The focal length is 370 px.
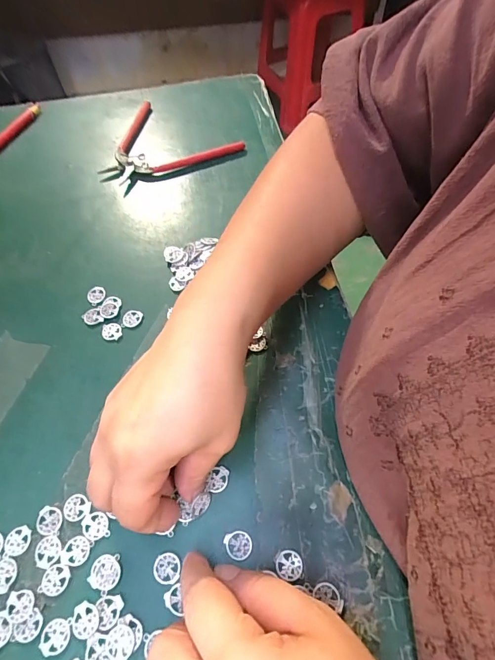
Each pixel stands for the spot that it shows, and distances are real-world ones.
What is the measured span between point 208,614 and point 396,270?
198 mm

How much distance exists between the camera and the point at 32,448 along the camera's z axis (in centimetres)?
25.0

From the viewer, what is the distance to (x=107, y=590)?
8.16 inches

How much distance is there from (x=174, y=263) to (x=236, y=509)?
20.1 cm

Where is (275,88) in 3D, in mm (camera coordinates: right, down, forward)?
(134, -1161, 1798)

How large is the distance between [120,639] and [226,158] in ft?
1.32

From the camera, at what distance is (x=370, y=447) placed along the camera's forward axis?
0.690ft

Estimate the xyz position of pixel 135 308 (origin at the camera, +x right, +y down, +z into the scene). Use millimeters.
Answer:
(-91, -17, 305)

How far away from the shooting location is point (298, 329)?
0.29 m

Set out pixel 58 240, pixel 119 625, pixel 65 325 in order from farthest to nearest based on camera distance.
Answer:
pixel 58 240 > pixel 65 325 > pixel 119 625

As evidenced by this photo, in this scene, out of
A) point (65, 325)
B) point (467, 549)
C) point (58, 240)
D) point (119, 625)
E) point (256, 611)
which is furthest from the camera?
point (58, 240)

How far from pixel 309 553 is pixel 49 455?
175 millimetres

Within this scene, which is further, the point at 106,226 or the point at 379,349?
the point at 106,226

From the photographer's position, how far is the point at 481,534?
0.14 metres

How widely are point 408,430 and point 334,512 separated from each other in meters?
0.08

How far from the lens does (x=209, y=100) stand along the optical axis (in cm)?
46.7

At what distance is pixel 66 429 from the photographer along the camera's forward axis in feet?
0.84

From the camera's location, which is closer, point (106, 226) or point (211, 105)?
point (106, 226)

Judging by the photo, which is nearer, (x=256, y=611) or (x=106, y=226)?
(x=256, y=611)

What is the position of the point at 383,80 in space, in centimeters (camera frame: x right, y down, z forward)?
(8.2, -15.0, 22.5)

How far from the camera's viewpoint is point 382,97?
0.733ft

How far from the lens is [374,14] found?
2.02 m

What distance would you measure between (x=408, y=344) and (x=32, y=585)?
24.2cm
